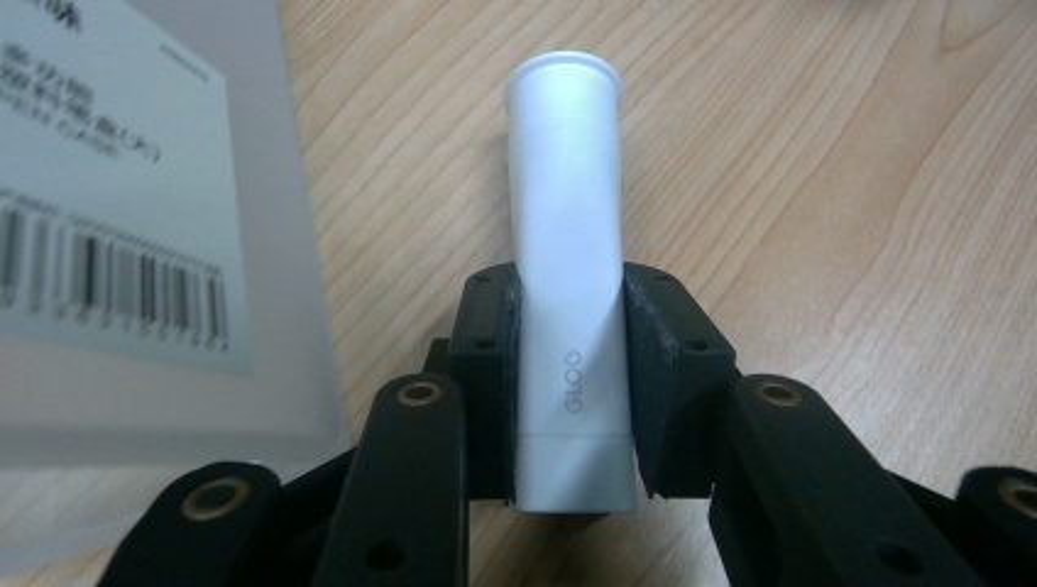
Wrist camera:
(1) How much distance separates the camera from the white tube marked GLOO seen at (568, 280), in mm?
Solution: 89 mm
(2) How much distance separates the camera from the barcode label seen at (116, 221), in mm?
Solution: 59 mm
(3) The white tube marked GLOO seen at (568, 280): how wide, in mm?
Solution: 17 mm
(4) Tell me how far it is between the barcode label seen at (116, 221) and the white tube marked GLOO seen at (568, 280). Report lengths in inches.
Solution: 2.4 in
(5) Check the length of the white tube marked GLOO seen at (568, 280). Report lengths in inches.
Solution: 3.2 in
